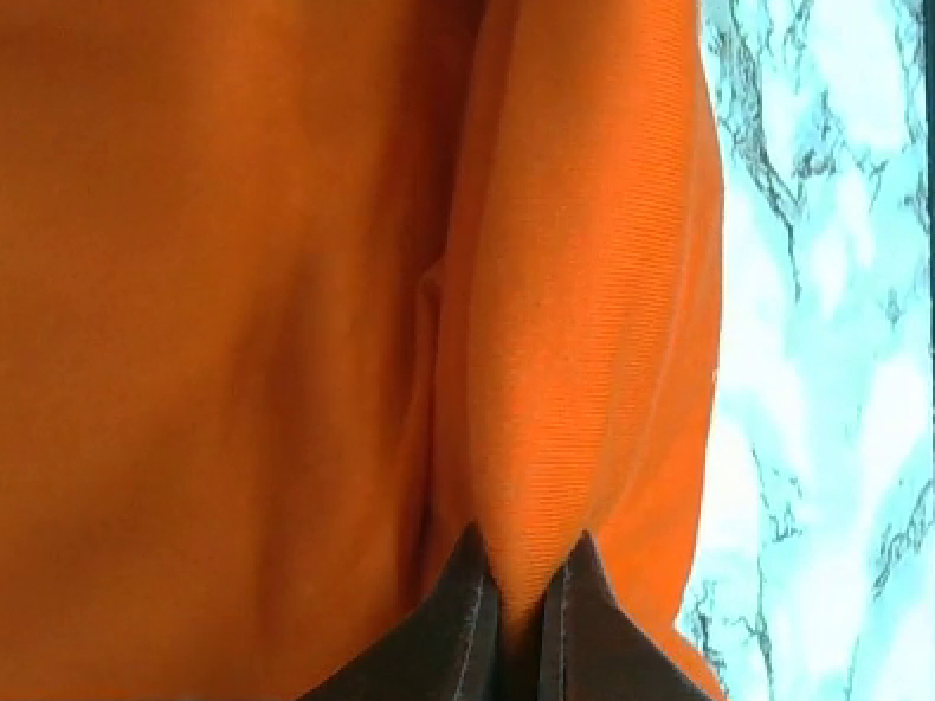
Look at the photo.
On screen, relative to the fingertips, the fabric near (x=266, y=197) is higher.
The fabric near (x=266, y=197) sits 7.0 cm from the gripper's fingertips.
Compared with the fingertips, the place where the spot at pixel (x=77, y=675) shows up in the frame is lower.
